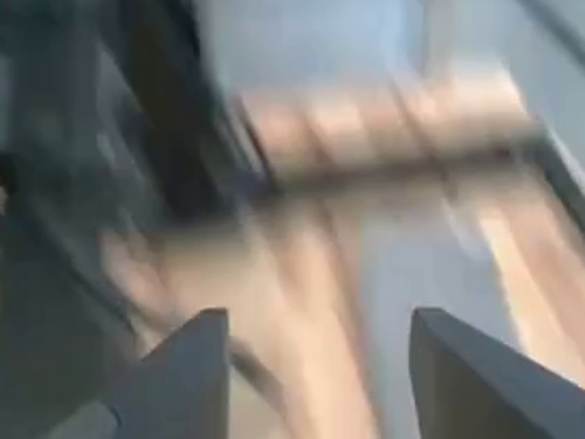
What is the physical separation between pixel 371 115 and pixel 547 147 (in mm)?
187

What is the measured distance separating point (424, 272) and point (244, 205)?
177 mm

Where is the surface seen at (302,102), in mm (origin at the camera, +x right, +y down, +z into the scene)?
(10, -132, 790)

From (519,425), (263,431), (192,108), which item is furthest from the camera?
(192,108)

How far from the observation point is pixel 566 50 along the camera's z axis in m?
2.498

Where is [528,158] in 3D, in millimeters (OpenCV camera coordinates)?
(243, -63, 731)

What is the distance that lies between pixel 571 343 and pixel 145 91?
1.321ft

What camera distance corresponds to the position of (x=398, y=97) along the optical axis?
0.800 m

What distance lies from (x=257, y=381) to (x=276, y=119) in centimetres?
31.7

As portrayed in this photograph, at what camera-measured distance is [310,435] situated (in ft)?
1.713

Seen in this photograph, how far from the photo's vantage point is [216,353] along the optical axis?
0.291 ft

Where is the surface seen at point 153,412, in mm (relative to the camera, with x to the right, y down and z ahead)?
(-14, 20, 71)

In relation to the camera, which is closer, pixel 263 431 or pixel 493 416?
pixel 493 416

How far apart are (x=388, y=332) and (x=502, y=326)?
9.3 cm

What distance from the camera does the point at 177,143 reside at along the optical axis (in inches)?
23.93

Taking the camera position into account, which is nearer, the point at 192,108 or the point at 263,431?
the point at 263,431

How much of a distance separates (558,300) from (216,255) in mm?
304

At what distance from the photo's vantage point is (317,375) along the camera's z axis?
55.9 cm

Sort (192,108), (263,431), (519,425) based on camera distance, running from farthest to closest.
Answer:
(192,108) > (263,431) > (519,425)

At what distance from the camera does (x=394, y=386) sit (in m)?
0.539

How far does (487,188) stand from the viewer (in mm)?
709

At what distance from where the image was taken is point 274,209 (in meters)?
0.686
